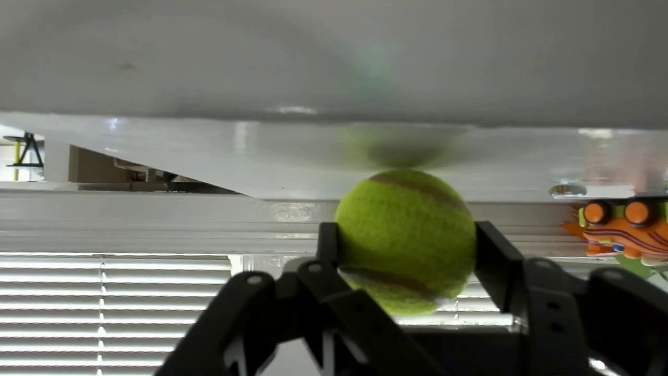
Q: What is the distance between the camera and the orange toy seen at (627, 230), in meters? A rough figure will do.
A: I'd estimate 0.40 m.
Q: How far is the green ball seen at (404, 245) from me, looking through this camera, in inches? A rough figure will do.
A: I'd estimate 5 in.
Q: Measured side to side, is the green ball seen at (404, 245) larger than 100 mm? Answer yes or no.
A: no
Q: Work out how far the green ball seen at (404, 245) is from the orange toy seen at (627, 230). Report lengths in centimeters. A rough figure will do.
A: 38 cm
